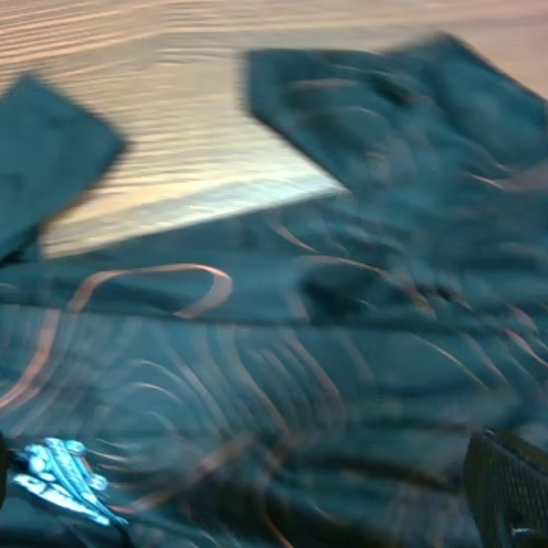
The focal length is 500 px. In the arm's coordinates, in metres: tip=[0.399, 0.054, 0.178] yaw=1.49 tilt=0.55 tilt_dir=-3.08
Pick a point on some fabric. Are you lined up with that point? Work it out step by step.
Fabric: at (274, 352)
Spot straight below the gripper: (265, 373)
Error right in the image ~ 0.005 m
Error up in the image ~ 0.011 m
Image right, in the arm's axes = (cos(yaw), sin(yaw)) = (cos(1.49), sin(1.49)) = (0.081, 0.997)
Image up, in the arm's axes = (-sin(yaw), cos(yaw)) = (-0.997, 0.081)
Move = error right * image right + error up * image up = 0.005 * (0.081, 0.997) + 0.011 * (-0.997, 0.081) = (-0.011, 0.006) m
New position = tip + move = (0.399, 0.054) + (-0.011, 0.006) = (0.388, 0.060) m
Distance to move = sqrt((-0.011)**2 + 0.006**2) = 0.013 m
Lined up (within 0.02 m)? 0.013 < 0.02, so yes
